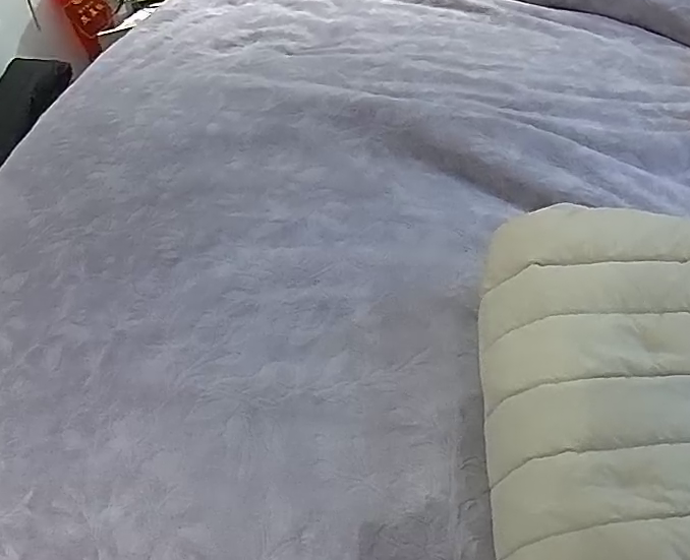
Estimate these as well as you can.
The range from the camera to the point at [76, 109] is 0.88 meters.
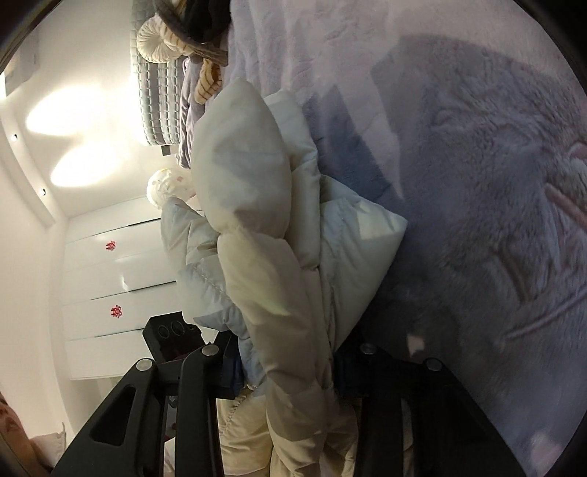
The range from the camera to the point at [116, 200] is 2.04 meters.
